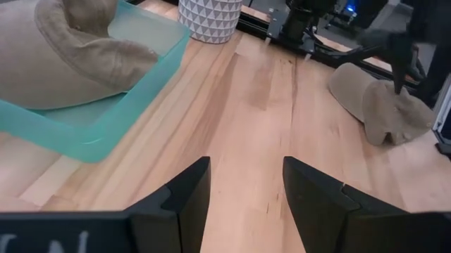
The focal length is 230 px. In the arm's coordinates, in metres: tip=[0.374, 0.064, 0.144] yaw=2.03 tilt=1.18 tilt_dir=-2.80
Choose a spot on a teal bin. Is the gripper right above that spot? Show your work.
Teal bin: at (88, 132)
Going straight down, the gripper lands: below the picture
Offset right in the picture ≈ -0.118 m
Offset up in the picture ≈ 0.084 m
Picture right, in the arm's axes = (cos(yaw), sin(yaw)) = (cos(2.03), sin(2.03)) = (-0.443, 0.896)
Picture up, in the arm's axes = (-sin(yaw), cos(yaw)) = (-0.896, -0.443)
Move = offset right * picture right + offset up * picture up = -0.118 * (-0.443, 0.896) + 0.084 * (-0.896, -0.443) = (-0.023, -0.143) m
Goal = tip + move = (0.374, 0.064) + (-0.023, -0.143) = (0.351, -0.079) m
Distance to move = sqrt((-0.023)^2 + (-0.143)^2) = 0.145 m
Lined up (within 0.02 m)? 0.145 >= 0.02, so no
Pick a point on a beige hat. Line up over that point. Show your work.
Beige hat: at (397, 117)
Going straight down, the gripper lands: below the picture
Offset right in the picture ≈ 0.344 m
Offset up in the picture ≈ 0.254 m
Picture right, in the arm's axes = (cos(yaw), sin(yaw)) = (cos(2.03), sin(2.03)) = (-0.443, 0.896)
Picture up, in the arm's axes = (-sin(yaw), cos(yaw)) = (-0.896, -0.443)
Move = offset right * picture right + offset up * picture up = 0.344 * (-0.443, 0.896) + 0.254 * (-0.896, -0.443) = (-0.380, 0.196) m
Goal = tip + move = (0.374, 0.064) + (-0.380, 0.196) = (-0.006, 0.260) m
Distance to move = sqrt((-0.380)^2 + 0.196^2) = 0.428 m
Lined up before the move (within 0.02 m)? 0.428 >= 0.02, so no
